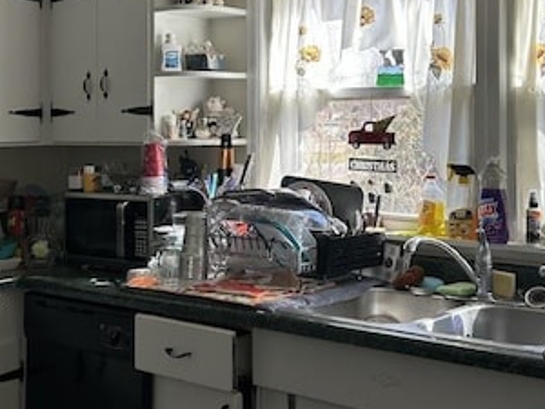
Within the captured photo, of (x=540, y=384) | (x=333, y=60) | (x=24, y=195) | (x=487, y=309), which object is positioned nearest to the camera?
(x=540, y=384)

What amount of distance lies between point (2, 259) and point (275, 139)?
44.8 inches

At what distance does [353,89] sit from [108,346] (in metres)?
1.21

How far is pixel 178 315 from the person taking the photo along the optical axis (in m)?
2.50

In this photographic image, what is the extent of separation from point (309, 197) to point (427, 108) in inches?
19.8

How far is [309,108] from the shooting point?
3.10m

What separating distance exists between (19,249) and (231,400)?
1.47m

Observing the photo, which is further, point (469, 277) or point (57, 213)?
point (57, 213)

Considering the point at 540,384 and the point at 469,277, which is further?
the point at 469,277

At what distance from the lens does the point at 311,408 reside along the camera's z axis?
225 cm

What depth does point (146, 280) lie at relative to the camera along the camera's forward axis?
2737mm

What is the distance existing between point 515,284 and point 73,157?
2300mm

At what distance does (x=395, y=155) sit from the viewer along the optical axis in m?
2.91

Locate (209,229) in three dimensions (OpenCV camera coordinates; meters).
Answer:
(-0.20, 0.08, 2.74)

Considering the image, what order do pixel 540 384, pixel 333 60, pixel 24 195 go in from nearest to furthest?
pixel 540 384 → pixel 333 60 → pixel 24 195

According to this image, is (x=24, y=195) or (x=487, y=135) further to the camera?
(x=24, y=195)

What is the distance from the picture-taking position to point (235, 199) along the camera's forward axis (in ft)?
9.12

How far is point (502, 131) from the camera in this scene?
2579 millimetres

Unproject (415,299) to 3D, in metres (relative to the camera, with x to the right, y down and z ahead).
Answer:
(0.44, 0.29, 2.56)

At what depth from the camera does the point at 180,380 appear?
2.50 meters

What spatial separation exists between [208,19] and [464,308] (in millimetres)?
1681

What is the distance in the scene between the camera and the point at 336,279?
2642 millimetres

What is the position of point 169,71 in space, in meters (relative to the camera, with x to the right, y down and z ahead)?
(-0.39, -0.51, 3.16)
